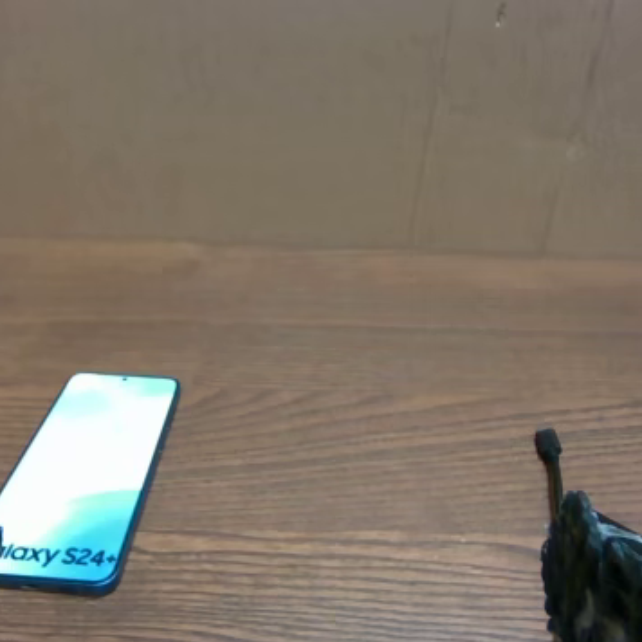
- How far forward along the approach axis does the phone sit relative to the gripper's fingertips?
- Approx. 16.2 centimetres.
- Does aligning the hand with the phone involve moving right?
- No.
